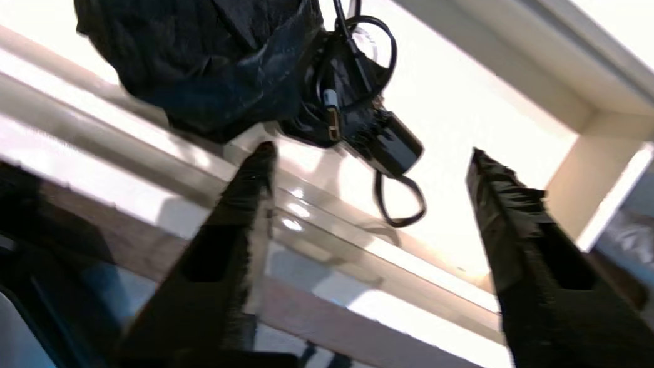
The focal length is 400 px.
Find which of the point at 108,164 and the point at 290,153 lies farther from the camera.
the point at 290,153
Find which of the point at 489,85 and the point at 0,365 lies farther from the camera.
the point at 0,365
Find which of the point at 376,61 and the point at 189,191 lies farther from the camera.
the point at 376,61
Could you tell me how far apart the point at 376,61 and the point at 489,85 really are?
97 millimeters
I'm checking: the point at 409,154 further than 100 millimeters from the camera?
yep
